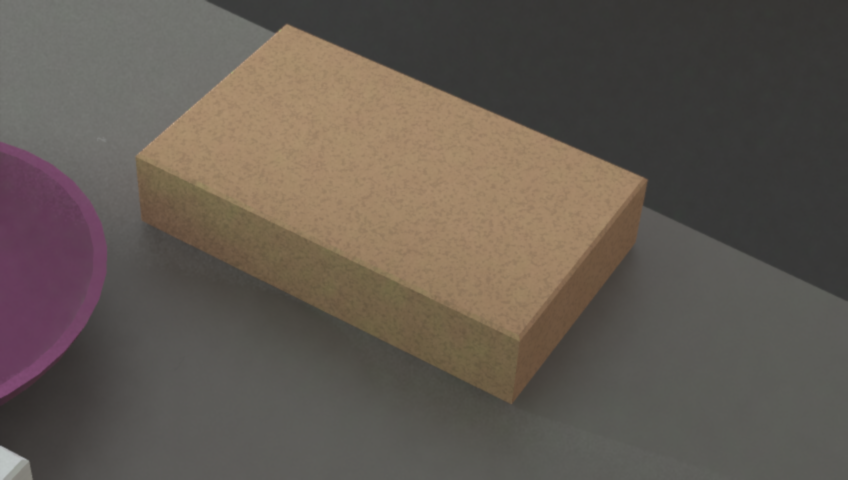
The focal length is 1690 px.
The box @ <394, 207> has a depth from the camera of 39.2 centimeters.
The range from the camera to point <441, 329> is 37.7 centimeters.
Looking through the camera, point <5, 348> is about 38.0 centimeters away.
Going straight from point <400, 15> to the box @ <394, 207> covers 165.4 centimeters.
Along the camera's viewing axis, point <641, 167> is 185.0 centimeters out.
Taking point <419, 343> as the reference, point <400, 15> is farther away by 164.0 centimeters.
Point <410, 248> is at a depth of 38.2 centimeters.
